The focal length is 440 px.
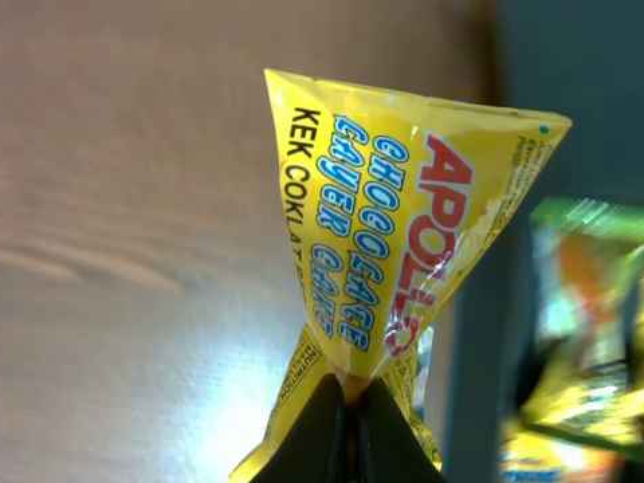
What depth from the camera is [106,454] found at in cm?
26.5

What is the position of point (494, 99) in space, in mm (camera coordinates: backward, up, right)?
(-238, 79, 97)

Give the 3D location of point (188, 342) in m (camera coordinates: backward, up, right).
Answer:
(-0.258, -0.059, -0.077)

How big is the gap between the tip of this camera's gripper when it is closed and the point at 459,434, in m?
0.17

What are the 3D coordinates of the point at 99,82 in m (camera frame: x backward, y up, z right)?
(-0.258, 0.092, -0.128)

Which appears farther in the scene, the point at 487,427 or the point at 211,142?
the point at 211,142

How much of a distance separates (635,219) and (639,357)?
7.4cm

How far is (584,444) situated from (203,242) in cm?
22.9

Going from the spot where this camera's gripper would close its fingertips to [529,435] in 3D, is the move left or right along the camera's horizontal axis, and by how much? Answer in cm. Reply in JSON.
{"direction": "right", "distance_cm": 9.9}

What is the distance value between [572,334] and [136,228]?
24.4 cm

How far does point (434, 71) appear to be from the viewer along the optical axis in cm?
24.1

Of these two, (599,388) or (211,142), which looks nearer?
(599,388)

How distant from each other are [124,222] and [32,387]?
114 millimetres

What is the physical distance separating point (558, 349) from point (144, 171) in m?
0.25

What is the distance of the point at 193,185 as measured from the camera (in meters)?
0.26

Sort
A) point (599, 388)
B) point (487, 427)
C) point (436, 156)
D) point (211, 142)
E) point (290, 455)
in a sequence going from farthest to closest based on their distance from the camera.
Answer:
point (211, 142) > point (487, 427) > point (599, 388) > point (436, 156) > point (290, 455)

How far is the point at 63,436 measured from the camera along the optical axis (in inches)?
10.52

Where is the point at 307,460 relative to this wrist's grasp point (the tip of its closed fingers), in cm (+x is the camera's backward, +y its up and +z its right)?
(3.6, 0.4, -0.7)

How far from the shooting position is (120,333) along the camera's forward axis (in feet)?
0.86

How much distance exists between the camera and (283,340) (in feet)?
0.83

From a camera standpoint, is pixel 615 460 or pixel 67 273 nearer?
pixel 615 460

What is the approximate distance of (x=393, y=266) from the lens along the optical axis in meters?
0.09

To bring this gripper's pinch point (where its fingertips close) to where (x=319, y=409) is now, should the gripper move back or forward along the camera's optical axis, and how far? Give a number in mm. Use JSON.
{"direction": "back", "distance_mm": 21}

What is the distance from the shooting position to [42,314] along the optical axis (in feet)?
0.87

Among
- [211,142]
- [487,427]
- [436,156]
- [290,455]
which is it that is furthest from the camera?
[211,142]

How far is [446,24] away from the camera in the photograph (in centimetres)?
23.9

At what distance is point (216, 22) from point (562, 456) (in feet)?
0.98
